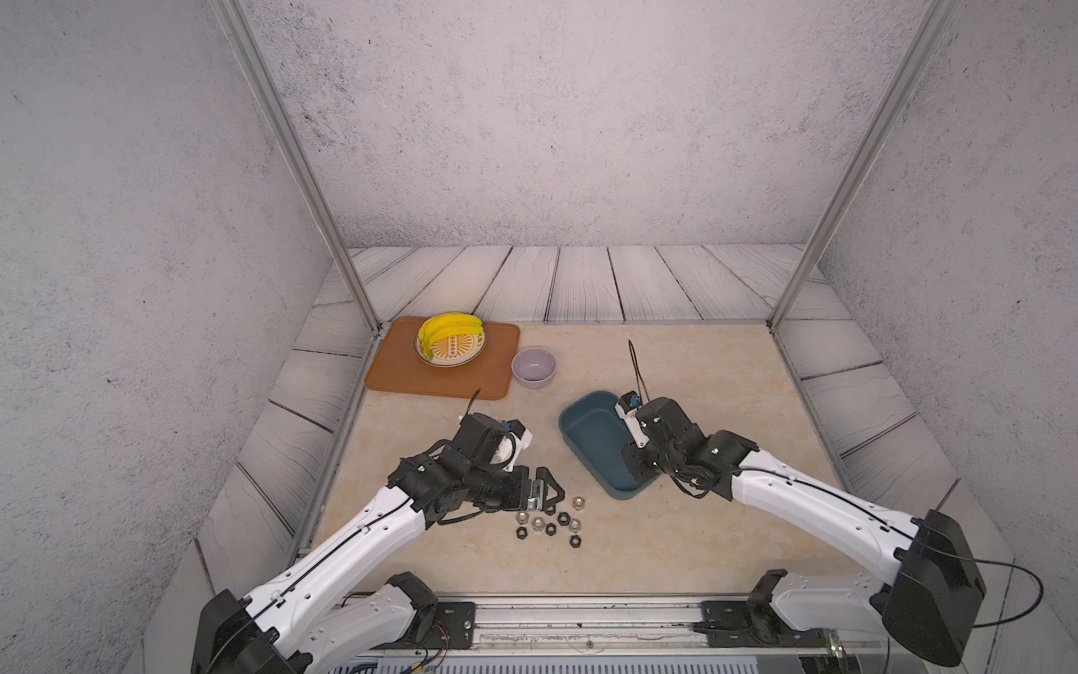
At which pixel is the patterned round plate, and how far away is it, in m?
(455, 351), 1.158 m
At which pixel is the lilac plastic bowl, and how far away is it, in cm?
(532, 367), 109.0 cm
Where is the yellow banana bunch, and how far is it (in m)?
(433, 328), 1.151 m
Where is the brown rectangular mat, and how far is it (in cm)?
(397, 364), 112.9 cm
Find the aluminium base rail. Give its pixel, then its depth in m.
(503, 625), 0.757 m
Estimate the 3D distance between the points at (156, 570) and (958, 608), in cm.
96.6
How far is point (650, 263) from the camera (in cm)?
111.3
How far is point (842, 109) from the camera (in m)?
0.84
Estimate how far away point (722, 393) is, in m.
1.08
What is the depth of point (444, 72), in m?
0.79
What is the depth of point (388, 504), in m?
0.51
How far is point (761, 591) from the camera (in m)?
0.66
